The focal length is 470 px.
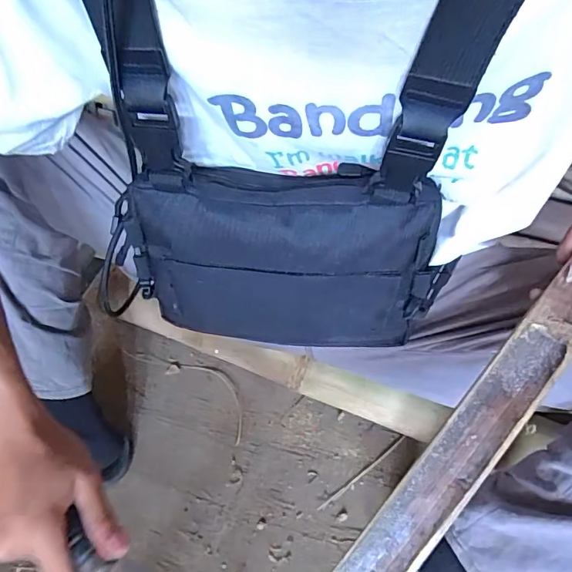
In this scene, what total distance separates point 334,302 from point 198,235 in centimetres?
12.2

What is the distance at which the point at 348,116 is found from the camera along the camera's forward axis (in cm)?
28.7

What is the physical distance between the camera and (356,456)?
614mm

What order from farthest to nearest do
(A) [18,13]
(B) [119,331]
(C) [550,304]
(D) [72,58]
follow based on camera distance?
(B) [119,331] → (C) [550,304] → (D) [72,58] → (A) [18,13]

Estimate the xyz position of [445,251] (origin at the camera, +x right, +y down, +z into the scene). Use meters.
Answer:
(0.131, -0.028, 0.383)

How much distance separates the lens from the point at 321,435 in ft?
2.083

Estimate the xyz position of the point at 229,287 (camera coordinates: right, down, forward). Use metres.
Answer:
(-0.046, 0.002, 0.380)

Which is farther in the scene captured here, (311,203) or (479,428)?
(311,203)

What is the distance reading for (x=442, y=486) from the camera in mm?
304

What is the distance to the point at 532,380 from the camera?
30.8cm

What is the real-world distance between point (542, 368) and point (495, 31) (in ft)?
0.682

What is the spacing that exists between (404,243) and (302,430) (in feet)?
1.236

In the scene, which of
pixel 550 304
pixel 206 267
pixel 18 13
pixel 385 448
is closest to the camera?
pixel 18 13

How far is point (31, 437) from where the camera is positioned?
1.102 ft

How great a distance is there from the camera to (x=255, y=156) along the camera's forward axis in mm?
351

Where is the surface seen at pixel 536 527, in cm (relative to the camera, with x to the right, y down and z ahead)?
(19.9, 19.2, 37.0)

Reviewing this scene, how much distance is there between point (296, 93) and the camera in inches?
10.96

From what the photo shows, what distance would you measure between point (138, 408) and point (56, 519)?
1.130ft

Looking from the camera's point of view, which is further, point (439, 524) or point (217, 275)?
point (217, 275)

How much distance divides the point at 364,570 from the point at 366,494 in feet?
0.988

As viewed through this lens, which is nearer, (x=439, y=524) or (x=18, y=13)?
(x=18, y=13)

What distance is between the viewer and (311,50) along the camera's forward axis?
24.9 cm

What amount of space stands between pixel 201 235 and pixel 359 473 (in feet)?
1.333
